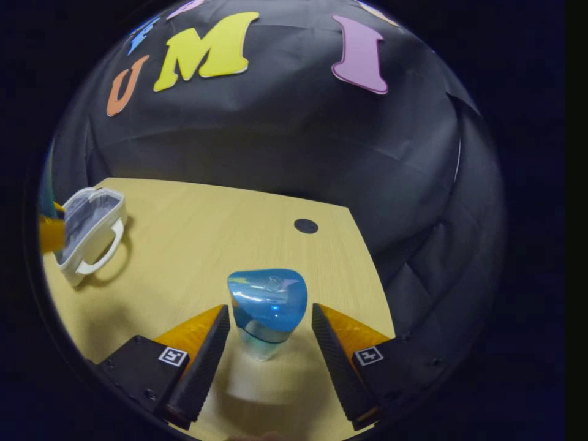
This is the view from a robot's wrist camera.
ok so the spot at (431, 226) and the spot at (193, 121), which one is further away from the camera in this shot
The spot at (431, 226)
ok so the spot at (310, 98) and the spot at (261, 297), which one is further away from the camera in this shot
The spot at (310, 98)
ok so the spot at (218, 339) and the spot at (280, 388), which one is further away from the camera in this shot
The spot at (280, 388)
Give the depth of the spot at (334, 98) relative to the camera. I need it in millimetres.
About 473 mm
